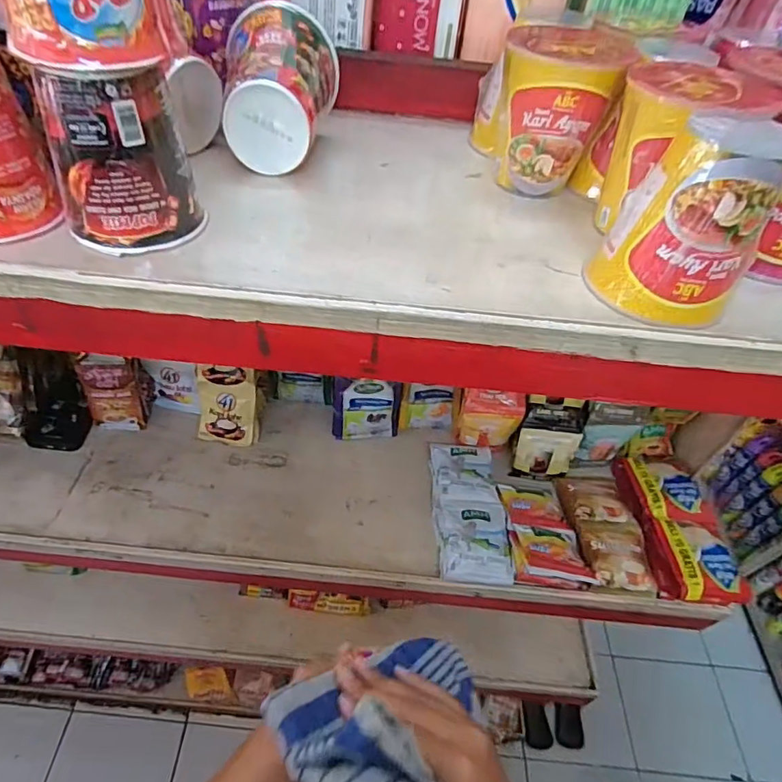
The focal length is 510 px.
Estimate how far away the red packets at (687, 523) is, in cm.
70.0
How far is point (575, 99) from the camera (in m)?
0.410
